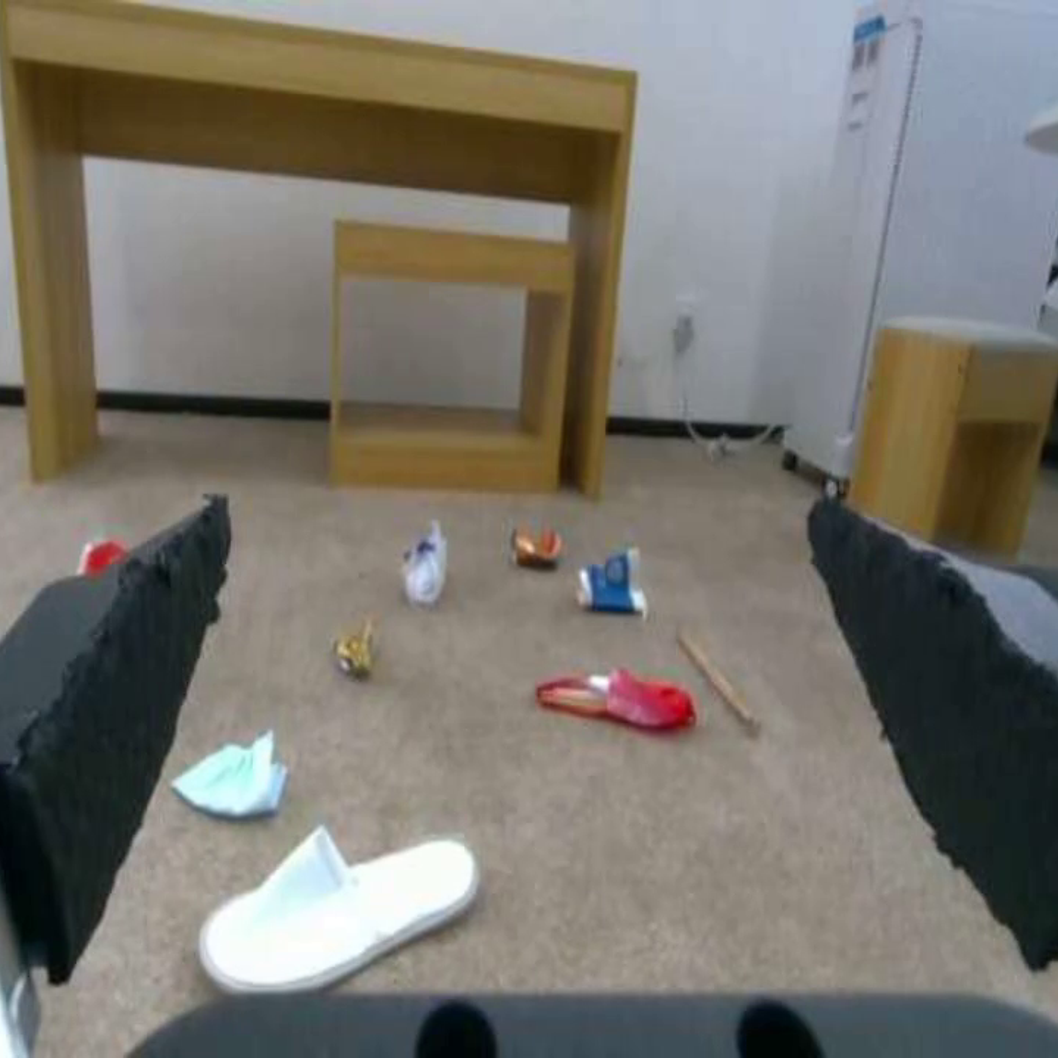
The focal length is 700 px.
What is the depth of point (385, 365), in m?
2.250
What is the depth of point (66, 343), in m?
1.693
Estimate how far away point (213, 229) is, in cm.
210.0
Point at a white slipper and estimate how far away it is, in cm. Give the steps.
Pixel: (325, 916)
Opposite edges: (206, 971), (447, 840)
Size in the image = √((447 - 206)² + (971 - 840)²) = 274 px
Actual size ≈ 24.5 cm
Depth = focal length · actual size / size in the image = 700 · 24.5 / 274 = 62.6 cm
